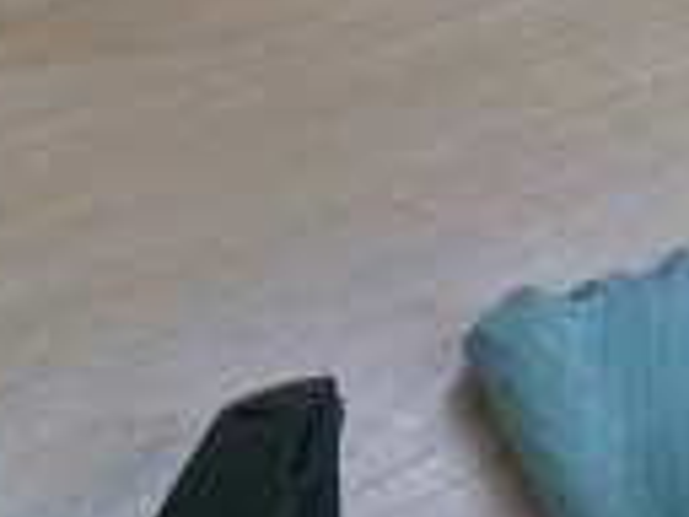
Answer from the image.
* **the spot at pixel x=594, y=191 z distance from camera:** 14.2 centimetres
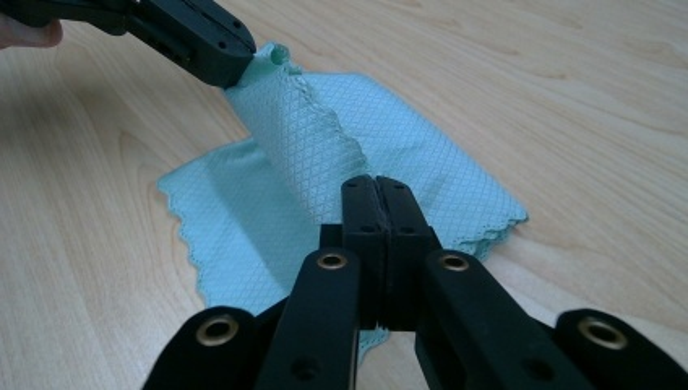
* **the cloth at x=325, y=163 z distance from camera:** 10.8 centimetres
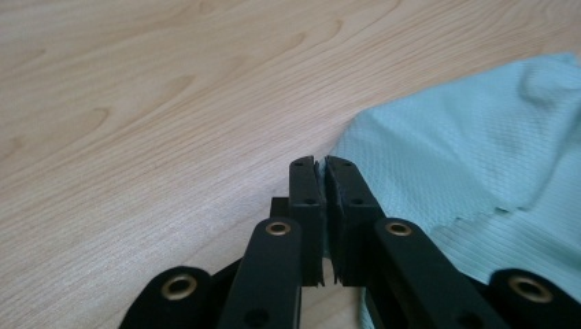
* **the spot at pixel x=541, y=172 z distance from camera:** 16.4 centimetres
